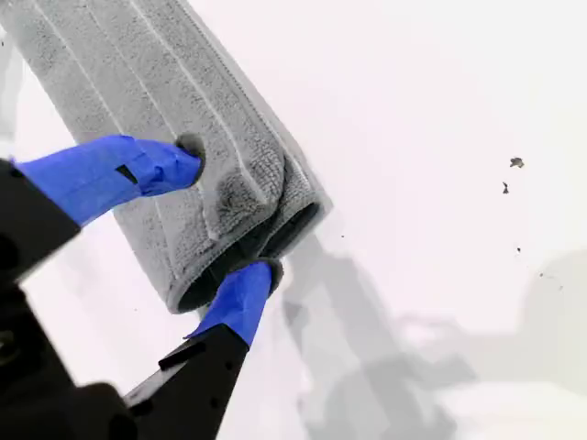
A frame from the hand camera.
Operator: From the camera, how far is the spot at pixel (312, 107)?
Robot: 18.0 centimetres.
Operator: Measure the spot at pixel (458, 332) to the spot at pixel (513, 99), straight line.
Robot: 8.5 centimetres.
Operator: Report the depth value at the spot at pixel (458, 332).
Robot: 15.6 centimetres.
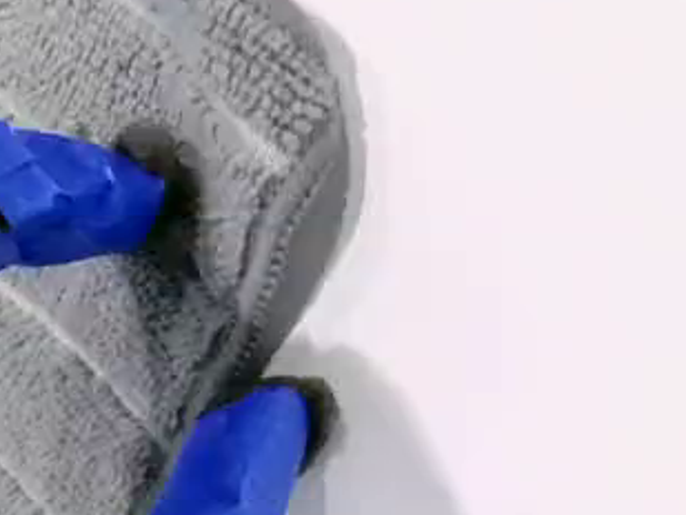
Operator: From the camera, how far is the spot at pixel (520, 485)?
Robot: 13.9 centimetres.
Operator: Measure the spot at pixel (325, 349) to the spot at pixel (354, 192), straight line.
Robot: 2.4 centimetres.
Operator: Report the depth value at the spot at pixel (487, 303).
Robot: 14.1 centimetres.
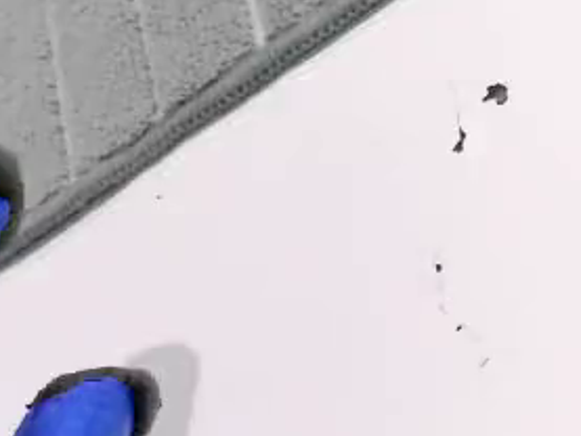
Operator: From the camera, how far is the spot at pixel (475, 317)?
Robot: 13.4 centimetres.
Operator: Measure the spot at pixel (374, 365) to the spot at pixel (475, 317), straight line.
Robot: 1.6 centimetres.
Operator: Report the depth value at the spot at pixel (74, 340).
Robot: 17.2 centimetres.
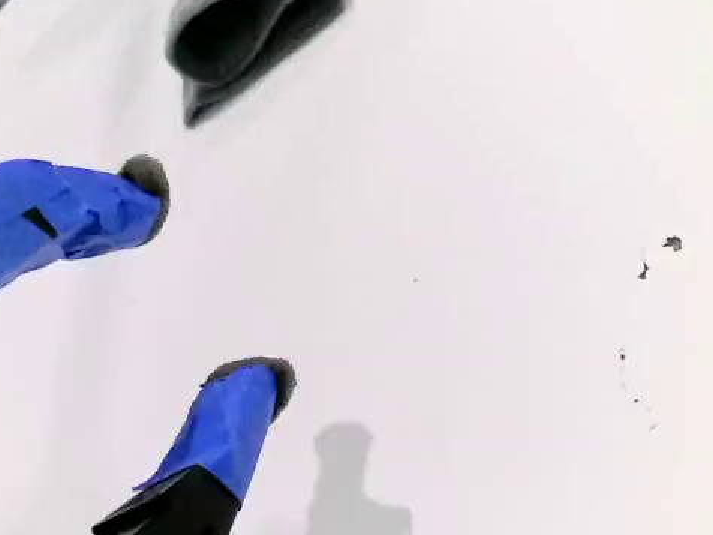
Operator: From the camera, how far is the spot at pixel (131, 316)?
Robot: 25.1 centimetres.
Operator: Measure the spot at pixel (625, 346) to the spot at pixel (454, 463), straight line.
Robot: 4.6 centimetres.
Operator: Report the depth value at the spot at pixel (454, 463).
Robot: 15.8 centimetres.
